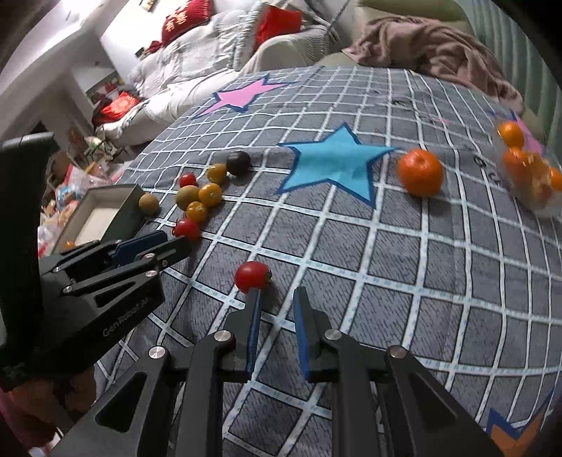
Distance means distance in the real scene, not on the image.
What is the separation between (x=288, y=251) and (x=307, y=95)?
0.946ft

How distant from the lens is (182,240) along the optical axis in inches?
6.34

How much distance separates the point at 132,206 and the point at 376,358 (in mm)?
266

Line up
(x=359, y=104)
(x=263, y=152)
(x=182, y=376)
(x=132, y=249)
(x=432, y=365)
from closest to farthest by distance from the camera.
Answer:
(x=182, y=376)
(x=432, y=365)
(x=132, y=249)
(x=263, y=152)
(x=359, y=104)

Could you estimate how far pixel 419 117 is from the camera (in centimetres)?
19.9

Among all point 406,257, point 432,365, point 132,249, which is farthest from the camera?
point 132,249

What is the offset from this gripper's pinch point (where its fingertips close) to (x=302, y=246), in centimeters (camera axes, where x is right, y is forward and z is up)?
(1.8, 2.3, 3.2)

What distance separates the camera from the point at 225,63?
46.07 inches

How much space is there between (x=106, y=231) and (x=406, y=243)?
11.03 inches

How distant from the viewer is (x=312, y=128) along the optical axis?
23.3cm

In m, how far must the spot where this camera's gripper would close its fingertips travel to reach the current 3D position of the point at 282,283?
0.014

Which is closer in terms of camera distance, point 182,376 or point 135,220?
point 182,376

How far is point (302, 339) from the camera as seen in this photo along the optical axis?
0.276ft

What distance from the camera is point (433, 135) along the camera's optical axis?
17.7cm

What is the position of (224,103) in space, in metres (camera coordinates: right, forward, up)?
(-0.107, 0.379, 0.285)

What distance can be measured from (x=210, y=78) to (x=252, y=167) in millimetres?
1233

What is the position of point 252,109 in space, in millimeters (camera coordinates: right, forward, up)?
(-39, 314, 218)

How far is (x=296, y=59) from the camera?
62.7 cm

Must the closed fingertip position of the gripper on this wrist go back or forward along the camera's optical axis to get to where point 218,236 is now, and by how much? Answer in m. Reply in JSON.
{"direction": "forward", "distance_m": 0.049}

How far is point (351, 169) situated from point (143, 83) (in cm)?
288.6

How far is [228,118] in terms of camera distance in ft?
1.046

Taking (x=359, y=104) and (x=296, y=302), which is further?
(x=359, y=104)

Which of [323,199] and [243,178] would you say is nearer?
[323,199]

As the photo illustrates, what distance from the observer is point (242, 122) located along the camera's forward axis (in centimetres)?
29.2

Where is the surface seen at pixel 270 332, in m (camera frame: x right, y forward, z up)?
(-0.003, 0.125, -0.057)

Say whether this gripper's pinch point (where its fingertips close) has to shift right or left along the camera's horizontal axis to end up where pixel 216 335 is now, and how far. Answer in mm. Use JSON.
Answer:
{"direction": "left", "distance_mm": 24}

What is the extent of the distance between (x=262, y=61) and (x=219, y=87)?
0.352 metres
